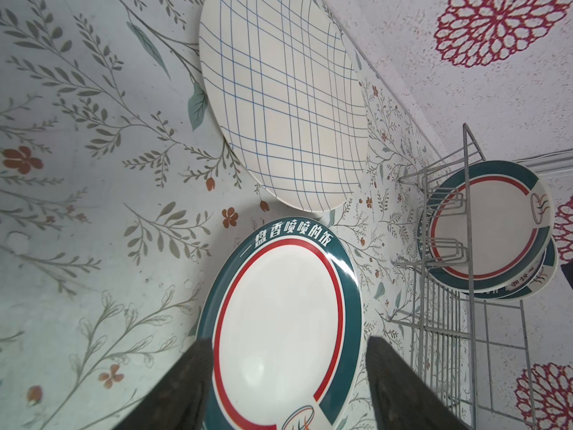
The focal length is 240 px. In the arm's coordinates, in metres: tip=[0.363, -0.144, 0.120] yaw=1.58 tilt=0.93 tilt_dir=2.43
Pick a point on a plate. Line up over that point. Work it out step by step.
Plate: at (282, 317)
Spot straight below the gripper: (205, 312)
Gap right in the image: about 0.085 m
Gap up in the image: about -0.018 m
Image right, in the arm's axes = (cos(yaw), sin(yaw)) = (cos(1.58), sin(1.58)) = (-0.009, 1.000)
Image up, in the arm's axes = (-sin(yaw), cos(yaw)) = (-1.000, -0.009)
Move = gap right * image right + gap up * image up = 0.085 * (-0.009, 1.000) + (-0.018) * (-1.000, -0.009) = (0.017, 0.085) m
New position = tip + move = (0.363, -0.144) + (0.017, 0.085) = (0.380, -0.059) m
Distance to move = sqrt(0.017^2 + 0.085^2) = 0.087 m
Lined up to begin with (within 0.02 m)? 0.087 >= 0.02, so no
